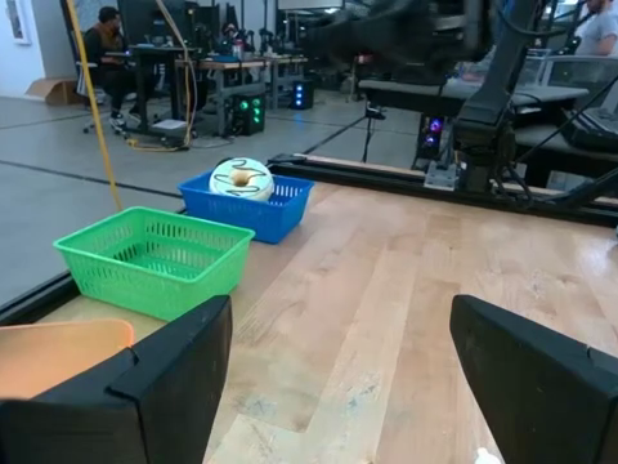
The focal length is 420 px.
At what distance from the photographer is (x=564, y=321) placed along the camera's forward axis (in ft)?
1.329

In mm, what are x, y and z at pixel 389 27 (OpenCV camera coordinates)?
(74, -189, 388)

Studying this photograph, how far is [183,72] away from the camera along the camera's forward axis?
3.781m

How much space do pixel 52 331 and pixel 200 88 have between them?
414.6cm

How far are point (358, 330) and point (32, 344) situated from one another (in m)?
0.249

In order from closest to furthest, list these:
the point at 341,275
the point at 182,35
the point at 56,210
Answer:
the point at 341,275 → the point at 56,210 → the point at 182,35

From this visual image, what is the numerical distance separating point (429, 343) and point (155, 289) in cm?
24.1

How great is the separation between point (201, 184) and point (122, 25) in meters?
3.515

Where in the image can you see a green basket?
(155, 262)

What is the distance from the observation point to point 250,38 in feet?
14.573

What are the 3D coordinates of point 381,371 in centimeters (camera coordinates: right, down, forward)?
(5.7, 11.0, 32.7)

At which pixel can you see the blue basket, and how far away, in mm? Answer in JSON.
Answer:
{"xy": [260, 212], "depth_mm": 501}

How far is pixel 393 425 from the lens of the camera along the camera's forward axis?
0.281 metres

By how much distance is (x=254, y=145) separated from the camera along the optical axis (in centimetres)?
419.2

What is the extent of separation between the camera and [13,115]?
4.458m

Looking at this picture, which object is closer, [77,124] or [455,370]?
[455,370]

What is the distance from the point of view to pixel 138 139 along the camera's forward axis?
157.91 inches

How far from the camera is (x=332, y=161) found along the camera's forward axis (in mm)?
846

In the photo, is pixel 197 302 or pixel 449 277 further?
pixel 449 277
